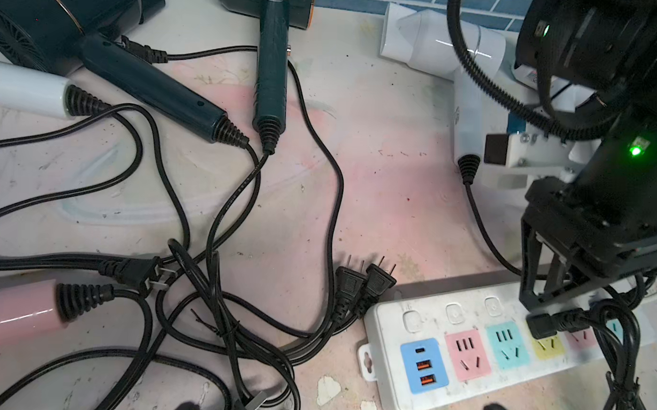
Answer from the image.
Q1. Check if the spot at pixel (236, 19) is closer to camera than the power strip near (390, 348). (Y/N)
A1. N

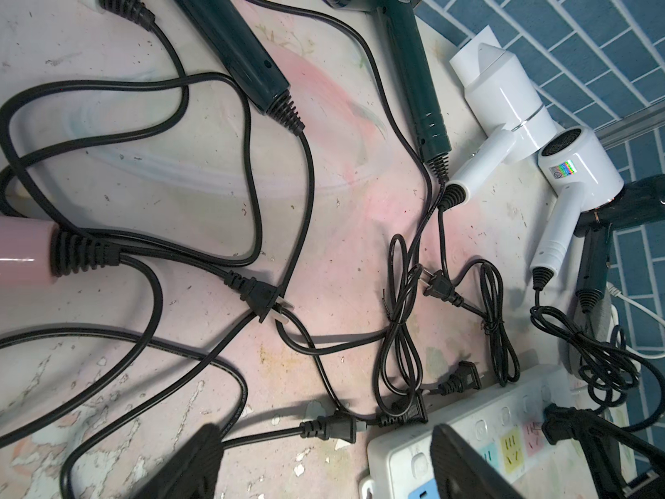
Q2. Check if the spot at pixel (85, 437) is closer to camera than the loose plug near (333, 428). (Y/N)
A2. Y

